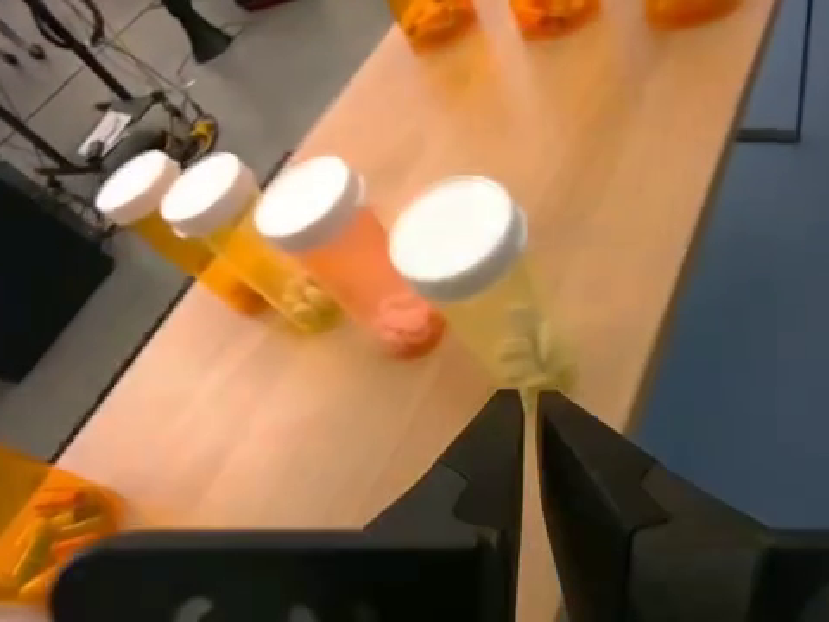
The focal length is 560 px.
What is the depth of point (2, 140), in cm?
278.1
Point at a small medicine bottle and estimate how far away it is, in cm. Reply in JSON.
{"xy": [209, 199], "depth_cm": 15.1}
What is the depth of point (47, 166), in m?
2.742
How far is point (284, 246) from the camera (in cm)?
12.9
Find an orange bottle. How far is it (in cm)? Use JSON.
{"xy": [133, 189], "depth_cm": 17.2}
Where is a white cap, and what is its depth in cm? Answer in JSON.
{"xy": [460, 230], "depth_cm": 10.7}
